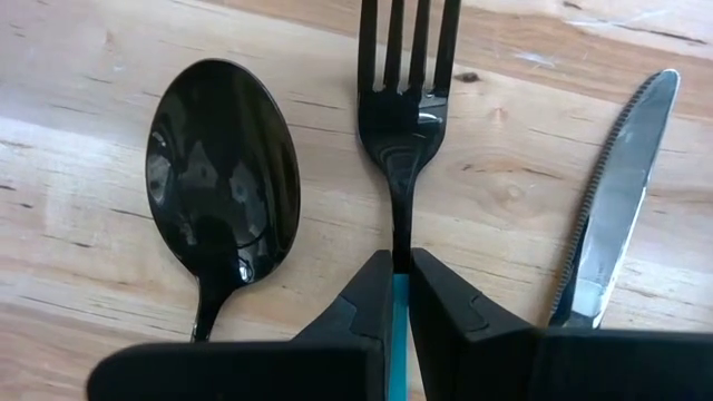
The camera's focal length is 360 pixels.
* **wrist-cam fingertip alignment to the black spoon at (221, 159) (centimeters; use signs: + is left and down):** 4.4, -3.6
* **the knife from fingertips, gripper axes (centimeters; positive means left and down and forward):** -6.4, -2.1, 0.5
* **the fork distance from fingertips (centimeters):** 4.4
